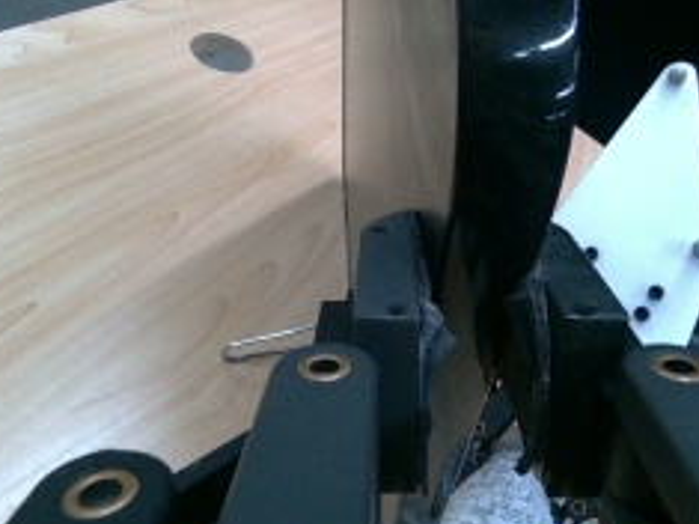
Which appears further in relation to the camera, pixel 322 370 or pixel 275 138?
pixel 275 138

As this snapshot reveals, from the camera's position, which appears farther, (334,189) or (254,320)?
(334,189)

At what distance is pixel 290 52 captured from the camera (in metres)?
0.55

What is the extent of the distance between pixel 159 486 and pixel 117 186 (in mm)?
363

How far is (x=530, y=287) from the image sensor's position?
0.09 m

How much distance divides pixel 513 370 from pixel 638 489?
0.90 inches

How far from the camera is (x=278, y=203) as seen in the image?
433 mm

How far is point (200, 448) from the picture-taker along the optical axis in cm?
31.5

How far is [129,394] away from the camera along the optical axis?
1.054 feet

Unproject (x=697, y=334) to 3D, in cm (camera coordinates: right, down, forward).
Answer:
(11.5, 2.4, 20.5)

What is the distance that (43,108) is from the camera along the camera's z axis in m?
0.42

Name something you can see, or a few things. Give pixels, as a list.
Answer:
- thin metal pin (266, 346)
- board (406, 96)

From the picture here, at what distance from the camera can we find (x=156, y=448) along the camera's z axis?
0.31m

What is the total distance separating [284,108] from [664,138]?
1.169 feet

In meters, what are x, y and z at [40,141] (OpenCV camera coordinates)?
(-0.185, -0.072, 0.401)

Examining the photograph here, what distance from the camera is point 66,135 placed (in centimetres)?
41.0

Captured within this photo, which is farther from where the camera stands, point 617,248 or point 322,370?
point 617,248
